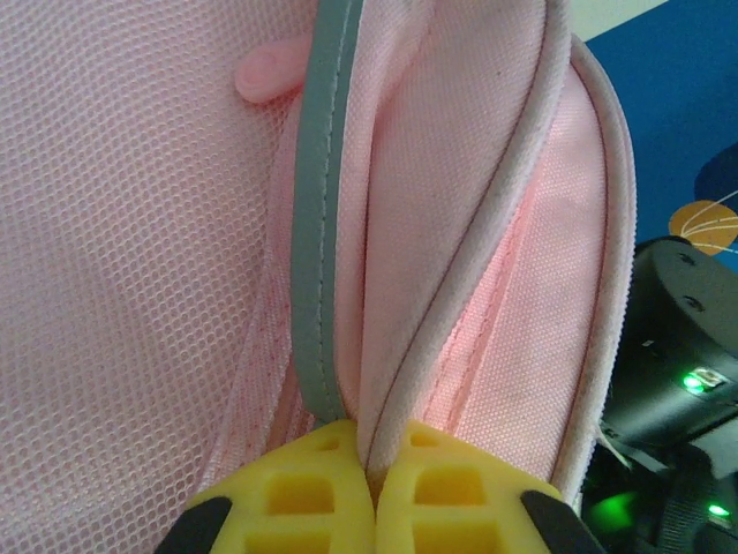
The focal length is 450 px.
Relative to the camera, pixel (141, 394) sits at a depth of 102 millimetres.
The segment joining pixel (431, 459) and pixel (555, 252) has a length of 56 millimetres.
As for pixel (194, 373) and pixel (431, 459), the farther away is pixel (194, 373).
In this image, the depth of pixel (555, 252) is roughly 102 millimetres.
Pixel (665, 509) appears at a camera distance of 156 millimetres.
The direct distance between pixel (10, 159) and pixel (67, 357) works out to 46 millimetres.
